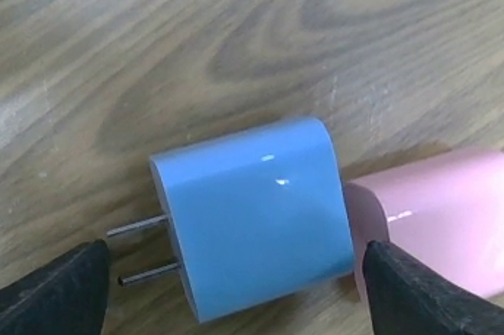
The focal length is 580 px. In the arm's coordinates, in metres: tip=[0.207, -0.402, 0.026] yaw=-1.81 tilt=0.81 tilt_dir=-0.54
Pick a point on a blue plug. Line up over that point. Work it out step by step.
Blue plug: at (255, 214)
Where the gripper would land: (236, 251)
Offset right in the picture ≈ 0.001 m
Offset up in the picture ≈ 0.013 m
Picture right, in the arm's axes = (cos(yaw), sin(yaw)) = (cos(-1.81), sin(-1.81)) = (-0.237, -0.972)
Picture up, in the arm's axes = (-sin(yaw), cos(yaw)) = (0.972, -0.237)
Move = offset right × picture right + offset up × picture up = 0.001 × (-0.237, -0.972) + 0.013 × (0.972, -0.237) = (0.012, -0.004) m
Goal = tip + move = (0.207, -0.402) + (0.012, -0.004) = (0.219, -0.406) m
Length of the move = √(0.012² + (-0.004)²) = 0.013 m
Already lined up (within 0.02 m)? 0.013 < 0.02, so yes
